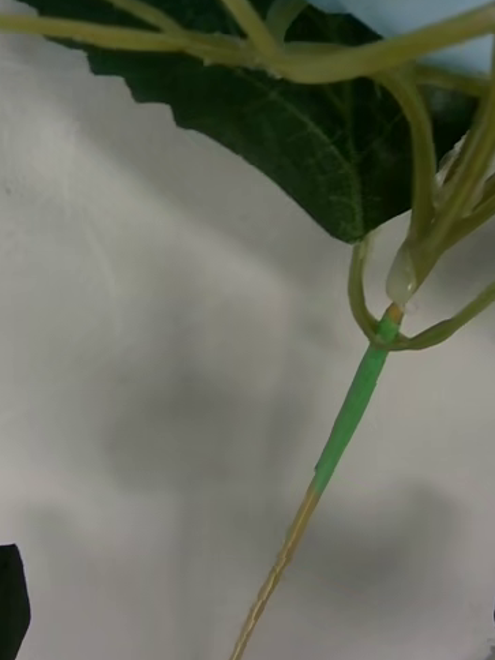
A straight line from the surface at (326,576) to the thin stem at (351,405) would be 5.6 cm long.
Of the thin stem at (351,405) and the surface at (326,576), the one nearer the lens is the thin stem at (351,405).
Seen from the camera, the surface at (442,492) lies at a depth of 14.1 cm.
